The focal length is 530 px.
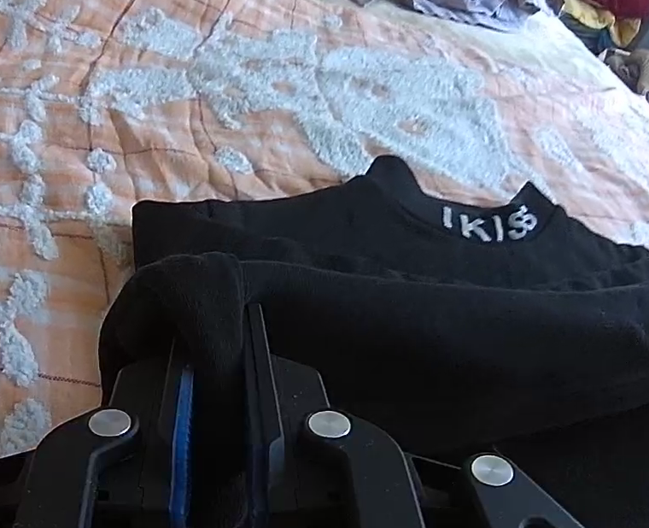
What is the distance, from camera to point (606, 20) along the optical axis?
5.143 ft

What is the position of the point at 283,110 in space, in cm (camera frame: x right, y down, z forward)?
(-2.8, -10.9, 36.3)

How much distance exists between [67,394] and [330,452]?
14.9 centimetres

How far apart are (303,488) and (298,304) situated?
81mm

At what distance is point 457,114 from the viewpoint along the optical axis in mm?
456

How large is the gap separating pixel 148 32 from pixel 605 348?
39.0 centimetres

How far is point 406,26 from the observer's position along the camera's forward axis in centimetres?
59.7

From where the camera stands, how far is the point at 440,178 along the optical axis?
1.236ft

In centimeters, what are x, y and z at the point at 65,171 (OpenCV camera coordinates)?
(-13.7, -4.8, 25.2)

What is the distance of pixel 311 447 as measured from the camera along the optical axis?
0.076m

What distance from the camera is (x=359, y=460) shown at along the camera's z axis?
0.237 feet

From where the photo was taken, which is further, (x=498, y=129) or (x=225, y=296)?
(x=498, y=129)

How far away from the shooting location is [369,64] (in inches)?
18.68

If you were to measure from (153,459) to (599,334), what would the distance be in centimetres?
17.3

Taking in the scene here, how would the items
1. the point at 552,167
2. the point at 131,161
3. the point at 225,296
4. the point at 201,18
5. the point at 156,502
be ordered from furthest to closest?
the point at 552,167, the point at 201,18, the point at 131,161, the point at 225,296, the point at 156,502

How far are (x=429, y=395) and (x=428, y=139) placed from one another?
28.8 centimetres

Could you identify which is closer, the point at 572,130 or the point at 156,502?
the point at 156,502

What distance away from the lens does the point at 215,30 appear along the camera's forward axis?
0.418 m

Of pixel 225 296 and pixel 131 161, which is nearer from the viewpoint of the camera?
pixel 225 296

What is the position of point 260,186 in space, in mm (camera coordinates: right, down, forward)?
(-37, -45, 302)

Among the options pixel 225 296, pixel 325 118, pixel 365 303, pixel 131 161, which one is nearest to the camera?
pixel 225 296

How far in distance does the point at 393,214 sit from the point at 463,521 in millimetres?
238

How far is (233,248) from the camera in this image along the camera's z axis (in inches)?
8.98
